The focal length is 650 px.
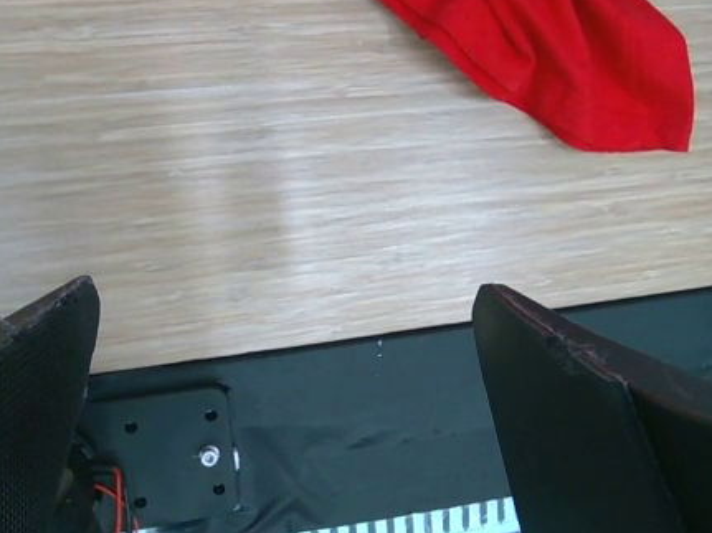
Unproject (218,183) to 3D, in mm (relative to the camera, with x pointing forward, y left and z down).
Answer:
(324, 70, -42)

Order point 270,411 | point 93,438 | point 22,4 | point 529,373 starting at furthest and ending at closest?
1. point 270,411
2. point 93,438
3. point 22,4
4. point 529,373

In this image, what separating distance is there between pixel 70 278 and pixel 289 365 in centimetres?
12.1

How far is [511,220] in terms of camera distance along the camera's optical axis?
0.369 meters

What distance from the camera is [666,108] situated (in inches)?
14.36

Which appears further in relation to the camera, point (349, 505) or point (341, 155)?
point (349, 505)

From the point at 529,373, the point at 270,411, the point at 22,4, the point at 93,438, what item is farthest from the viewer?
the point at 270,411

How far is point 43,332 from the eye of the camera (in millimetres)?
112

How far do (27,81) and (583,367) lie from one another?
11.45 inches

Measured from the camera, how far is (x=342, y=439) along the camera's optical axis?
1.183 feet

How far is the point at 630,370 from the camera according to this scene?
9.9cm

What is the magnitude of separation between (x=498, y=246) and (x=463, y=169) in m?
0.048

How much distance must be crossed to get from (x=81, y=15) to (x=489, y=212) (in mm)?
235

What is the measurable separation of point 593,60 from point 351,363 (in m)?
0.212

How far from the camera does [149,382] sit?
1.086 ft

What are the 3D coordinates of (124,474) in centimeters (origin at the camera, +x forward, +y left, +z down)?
(32.9, 11.8, 10.6)

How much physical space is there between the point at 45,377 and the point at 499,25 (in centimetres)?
28.3

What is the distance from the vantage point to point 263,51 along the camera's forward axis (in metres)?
0.319

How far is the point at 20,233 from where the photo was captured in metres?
0.303

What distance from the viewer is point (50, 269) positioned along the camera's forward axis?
310 mm

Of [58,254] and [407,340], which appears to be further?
[407,340]

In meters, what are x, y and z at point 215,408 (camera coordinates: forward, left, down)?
(0.337, 0.073, 0.073)
